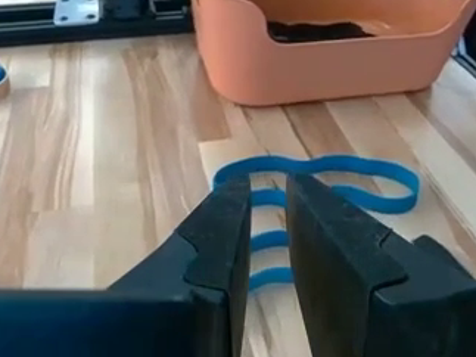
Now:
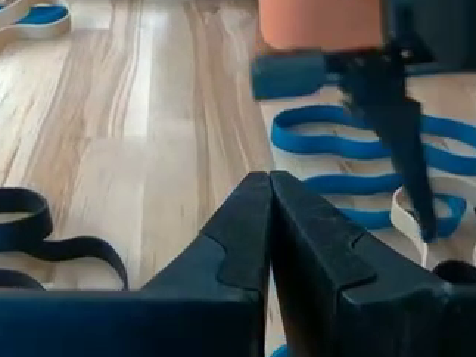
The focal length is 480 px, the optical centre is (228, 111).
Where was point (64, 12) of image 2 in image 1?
[1, 74]
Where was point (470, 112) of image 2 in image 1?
[399, 151]
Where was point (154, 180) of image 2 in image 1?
[102, 253]
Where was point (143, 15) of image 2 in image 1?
[83, 67]
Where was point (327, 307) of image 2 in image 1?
on the gripper
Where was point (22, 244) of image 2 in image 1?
out of view
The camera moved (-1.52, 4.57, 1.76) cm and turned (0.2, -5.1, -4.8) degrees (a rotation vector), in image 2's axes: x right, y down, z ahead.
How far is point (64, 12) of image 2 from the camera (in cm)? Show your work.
Same point in image 1: (1, 74)
Lens distortion: small
Corrected for the turn = (1, 74) rotated by (-0.2, 5.1, 4.8) degrees = (55, 61)
Disparity in y = 61 - 12 = 49 px
Pixels from centre = 61 - 111 = -50 px
Depth = (focal length · move down - pixels from centre · move ahead) / disparity = (480 · 4.57 - (-50) · 1.76) / 49 = (2193.6 - (-88)) / 49 = 2281.6 / 49 = 46.6 cm
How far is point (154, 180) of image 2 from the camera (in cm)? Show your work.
Same point in image 1: (102, 253)
Lens distortion: small
Corrected for the turn = (102, 253) rotated by (-0.2, 5.1, 4.8) degrees = (135, 243)
Disparity in y = 243 - 180 = 63 px
Pixels from centre = 243 - 111 = 132 px
Depth = (focal length · move down - pixels from centre · move ahead) / disparity = (480 · 4.57 - 132 · 1.76) / 63 = (2193.6 - 232.32) / 63 = 1961.28 / 63 = 31.1 cm
